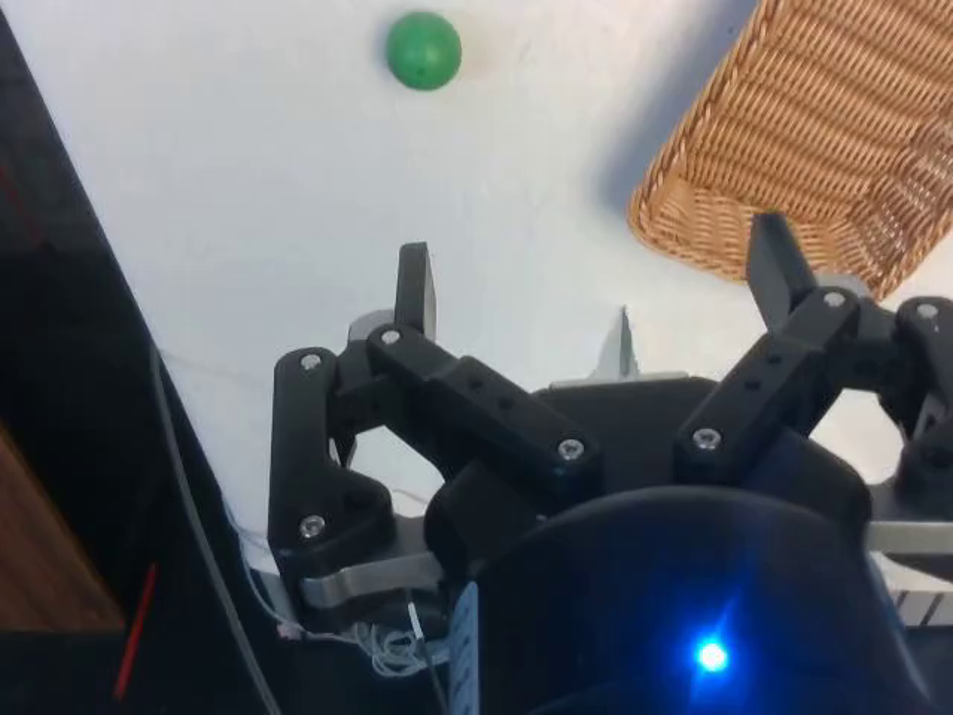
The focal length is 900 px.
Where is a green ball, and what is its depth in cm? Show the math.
Location: (423, 49)
Endpoints: (384, 51), (462, 51)
Size in the image = 462 - 384 = 78 px
Actual size ~ 4.5 cm
Depth = focal length * actual size / size in the image = 900 * 4.5 / 78 = 51.9 cm
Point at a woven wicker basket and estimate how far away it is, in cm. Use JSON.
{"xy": [804, 140], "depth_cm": 57.7}
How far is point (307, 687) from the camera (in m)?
1.110
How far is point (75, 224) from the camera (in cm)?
146.2
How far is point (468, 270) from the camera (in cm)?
67.6
